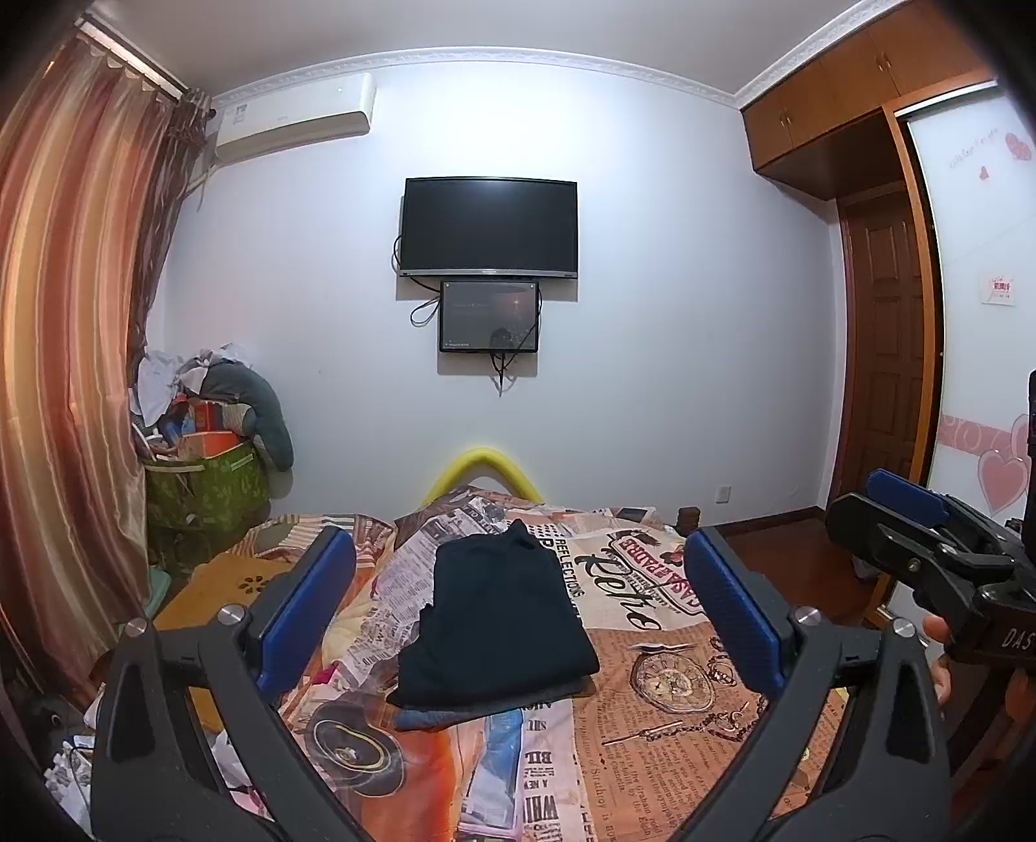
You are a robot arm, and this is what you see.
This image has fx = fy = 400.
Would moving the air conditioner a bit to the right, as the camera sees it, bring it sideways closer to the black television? yes
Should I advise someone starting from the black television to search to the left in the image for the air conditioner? yes
